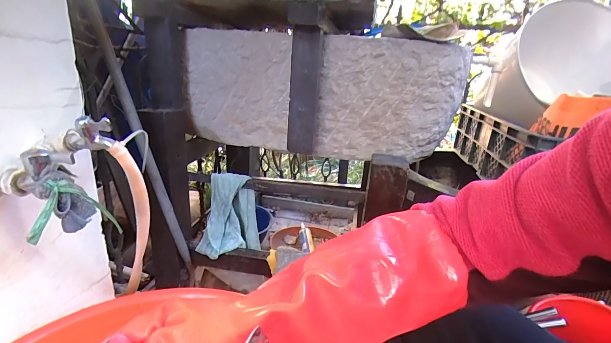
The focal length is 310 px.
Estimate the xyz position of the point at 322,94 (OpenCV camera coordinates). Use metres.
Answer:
(0.045, -0.202, 0.817)

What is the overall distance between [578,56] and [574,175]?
99.4 centimetres

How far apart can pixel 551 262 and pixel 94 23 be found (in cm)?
86.8

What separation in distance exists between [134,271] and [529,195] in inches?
29.45

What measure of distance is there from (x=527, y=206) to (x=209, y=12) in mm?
993

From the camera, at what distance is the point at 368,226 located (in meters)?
0.32

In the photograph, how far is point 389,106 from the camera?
0.81 metres

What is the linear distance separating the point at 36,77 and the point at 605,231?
718mm

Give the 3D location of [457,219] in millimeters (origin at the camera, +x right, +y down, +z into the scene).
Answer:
(141, 45, 287)

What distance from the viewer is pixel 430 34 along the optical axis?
903 millimetres

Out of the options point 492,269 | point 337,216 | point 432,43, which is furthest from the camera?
point 337,216

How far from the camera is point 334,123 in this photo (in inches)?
33.51

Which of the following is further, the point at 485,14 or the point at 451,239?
the point at 485,14

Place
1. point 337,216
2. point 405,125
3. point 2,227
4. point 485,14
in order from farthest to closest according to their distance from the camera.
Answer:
point 337,216
point 485,14
point 405,125
point 2,227

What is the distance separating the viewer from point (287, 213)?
66.56 inches

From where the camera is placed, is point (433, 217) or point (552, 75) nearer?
point (433, 217)

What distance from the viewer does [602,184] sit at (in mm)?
198

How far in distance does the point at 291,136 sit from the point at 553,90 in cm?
90.3

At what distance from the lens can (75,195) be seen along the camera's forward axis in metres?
0.44

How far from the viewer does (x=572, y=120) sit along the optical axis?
24.99 inches

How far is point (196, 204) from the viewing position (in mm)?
1509

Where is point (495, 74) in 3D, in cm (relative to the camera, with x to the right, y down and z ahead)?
(52.8, -27.0, 86.4)

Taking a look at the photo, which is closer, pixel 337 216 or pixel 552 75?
pixel 552 75
